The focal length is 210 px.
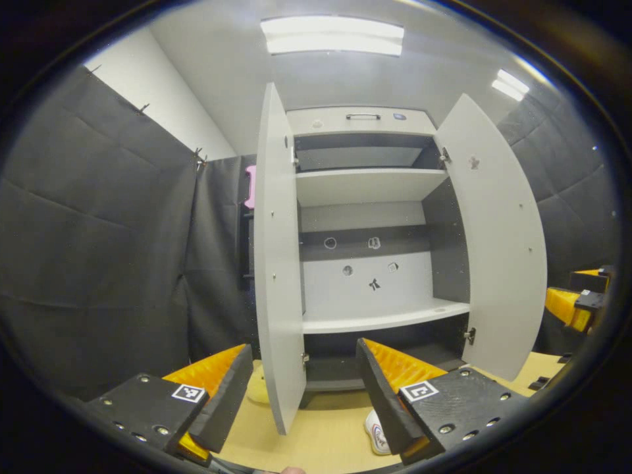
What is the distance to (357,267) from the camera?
65.5 cm

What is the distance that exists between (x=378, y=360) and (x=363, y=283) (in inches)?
21.18

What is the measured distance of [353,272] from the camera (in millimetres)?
652

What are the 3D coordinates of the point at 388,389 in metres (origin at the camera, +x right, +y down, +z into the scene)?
(0.044, 0.097, 0.084)

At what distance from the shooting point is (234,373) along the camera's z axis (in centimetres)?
10.3

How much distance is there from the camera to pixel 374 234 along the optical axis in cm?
67.2

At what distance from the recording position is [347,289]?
0.64 metres

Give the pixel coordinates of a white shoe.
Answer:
(378, 431)

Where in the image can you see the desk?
(324, 428)

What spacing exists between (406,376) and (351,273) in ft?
1.85

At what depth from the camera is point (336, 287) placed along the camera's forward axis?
2.118 feet

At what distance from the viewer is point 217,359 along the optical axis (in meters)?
0.12

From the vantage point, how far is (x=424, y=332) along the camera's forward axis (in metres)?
0.59

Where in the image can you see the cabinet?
(367, 217)

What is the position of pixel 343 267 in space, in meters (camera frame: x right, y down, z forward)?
(0.087, 0.110, 0.656)
